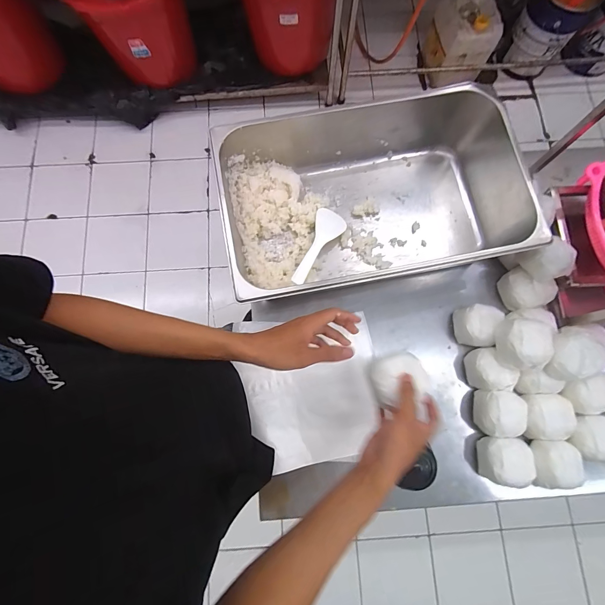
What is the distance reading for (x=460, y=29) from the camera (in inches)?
58.59

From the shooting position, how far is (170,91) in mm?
1594

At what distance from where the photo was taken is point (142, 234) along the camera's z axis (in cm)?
159.3

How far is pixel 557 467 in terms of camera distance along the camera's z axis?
1.693 ft

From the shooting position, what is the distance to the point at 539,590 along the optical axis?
1.27 m

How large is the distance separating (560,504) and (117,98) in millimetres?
2757

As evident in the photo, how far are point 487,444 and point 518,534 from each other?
118.7 cm

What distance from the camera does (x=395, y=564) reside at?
1.28 m

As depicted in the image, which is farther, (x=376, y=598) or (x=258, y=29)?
(x=258, y=29)

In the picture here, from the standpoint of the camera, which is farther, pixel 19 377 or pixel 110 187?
pixel 110 187

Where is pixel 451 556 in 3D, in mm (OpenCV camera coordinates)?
(604, 1029, 1294)

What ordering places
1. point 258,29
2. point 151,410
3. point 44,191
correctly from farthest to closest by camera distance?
point 44,191
point 258,29
point 151,410

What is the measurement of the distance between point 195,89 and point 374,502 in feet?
6.16

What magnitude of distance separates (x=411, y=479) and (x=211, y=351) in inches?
16.30

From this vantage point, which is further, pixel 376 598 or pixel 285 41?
pixel 285 41

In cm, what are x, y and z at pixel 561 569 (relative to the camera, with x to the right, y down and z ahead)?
(104.7, 108.0, 129.0)

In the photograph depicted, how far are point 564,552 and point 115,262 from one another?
234.1 cm

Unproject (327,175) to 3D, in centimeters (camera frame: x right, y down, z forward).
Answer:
(5.4, -27.1, 68.5)

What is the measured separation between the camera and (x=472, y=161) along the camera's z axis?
0.70 metres

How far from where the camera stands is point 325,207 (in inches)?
25.71

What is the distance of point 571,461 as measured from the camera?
1.725ft

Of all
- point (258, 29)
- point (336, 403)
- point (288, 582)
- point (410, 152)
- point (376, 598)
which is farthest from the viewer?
point (258, 29)

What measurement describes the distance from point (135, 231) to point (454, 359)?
5.158 ft
